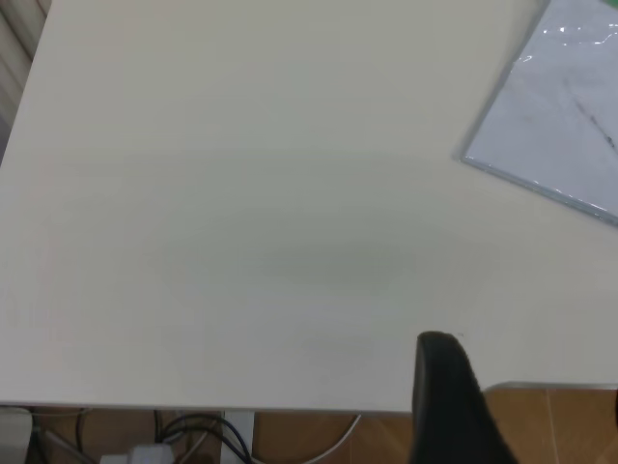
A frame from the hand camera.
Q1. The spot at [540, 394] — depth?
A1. Approx. 1203 millimeters

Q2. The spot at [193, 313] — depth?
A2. Approx. 487 millimeters

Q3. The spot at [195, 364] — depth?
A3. Approx. 468 millimeters

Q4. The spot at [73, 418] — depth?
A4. Approx. 1213 millimeters

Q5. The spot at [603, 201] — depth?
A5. Approx. 518 millimeters

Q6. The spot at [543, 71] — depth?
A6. Approx. 574 millimeters

